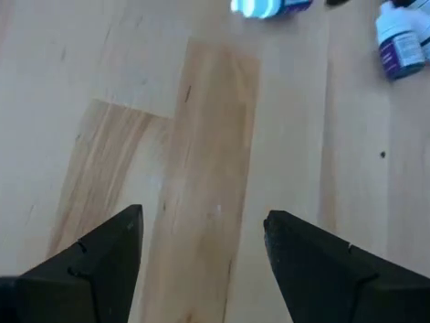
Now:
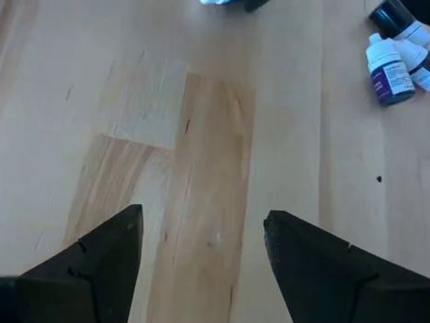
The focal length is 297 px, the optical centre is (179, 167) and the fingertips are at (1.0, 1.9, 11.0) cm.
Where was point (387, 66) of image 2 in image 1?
[398, 36]
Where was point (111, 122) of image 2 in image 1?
[109, 87]
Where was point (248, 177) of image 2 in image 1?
[251, 146]
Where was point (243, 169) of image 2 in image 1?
[245, 139]
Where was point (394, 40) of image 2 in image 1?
[407, 9]
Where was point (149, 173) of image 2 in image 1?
[147, 142]
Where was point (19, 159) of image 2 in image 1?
[10, 125]
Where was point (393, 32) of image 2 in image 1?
[405, 1]
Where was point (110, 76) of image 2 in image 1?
[107, 38]
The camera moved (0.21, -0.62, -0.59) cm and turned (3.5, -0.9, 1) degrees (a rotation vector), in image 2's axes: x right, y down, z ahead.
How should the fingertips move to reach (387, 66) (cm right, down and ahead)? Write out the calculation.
Match in image 1: (398, 36)
Lens distortion: small
Without the rotation = (398, 36) rotated by (-3.5, 0.9, -1) degrees = (398, 52)
Parallax in y = 52 − 66 = -14 px
Pixels from centre = 52 − 167 = -115 px
Depth = (focal length × move down − pixels from centre × move ahead) / parallax = (297 × (-0.62) − (-115) × (-0.59)) / (-14) = (-184.14 − 67.85) / (-14) = -251.99 / (-14) = 18.0 cm
Right of the camera ≈ 12.8 cm
Down from the camera ≈ -6.2 cm
Offset = (right, down, depth) − fingertips = (12.8, -6.2, 18.0) − (1.0, 1.9, 11.0) = (11.8, -8.1, 7.0) cm
Between the fingers? no
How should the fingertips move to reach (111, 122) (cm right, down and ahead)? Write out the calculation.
Match in image 1: (109, 87)
Lens distortion: small
Without the rotation = (109, 87) rotated by (-3.5, 0.9, -1) degrees = (114, 108)
Parallax in y = 108 − 122 = -14 px
Pixels from centre = 108 − 167 = -59 px
Depth = (focal length × move down − pixels from centre × move ahead) / parallax = (297 × (-0.62) − (-59) × (-0.59)) / (-14) = (-184.14 − 34.81) / (-14) = -218.95 / (-14) = 15.6 cm
Right of the camera = (x − centre x) × depth / focal length = (111 − 179) × 15.6 / 297 = -3.6 cm
Down from the camera = (y − centre y) × depth / focal length = (122 − 167) × 15.6 / 297 = -2.4 cm
Offset = (right, down, depth) − fingertips = (-3.6, -2.4, 15.6) − (1.0, 1.9, 11.0) = (-4.6, -4.3, 4.6) cm
Between the fingers? no
